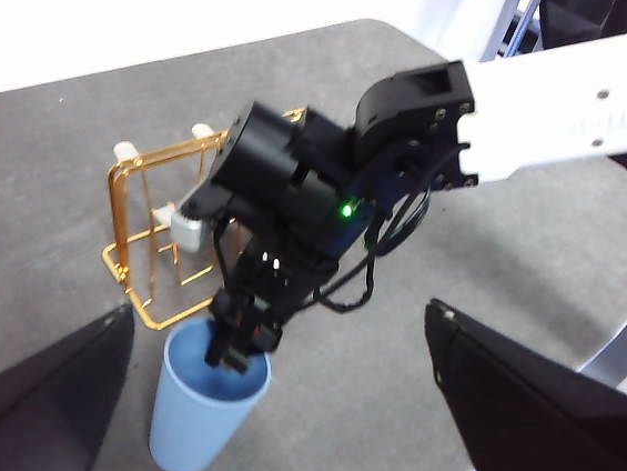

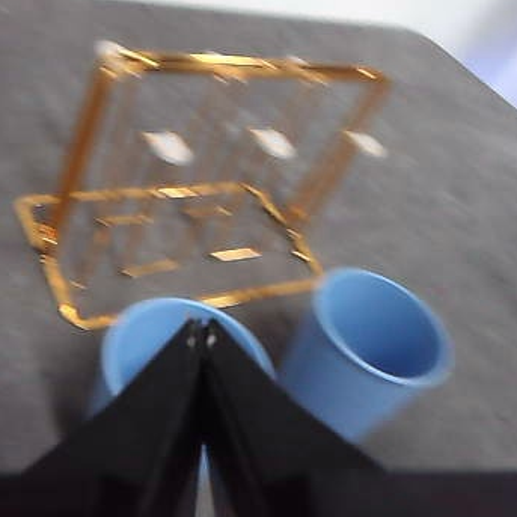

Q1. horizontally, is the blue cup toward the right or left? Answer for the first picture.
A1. left

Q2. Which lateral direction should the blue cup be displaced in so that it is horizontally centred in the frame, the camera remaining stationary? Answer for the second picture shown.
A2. left

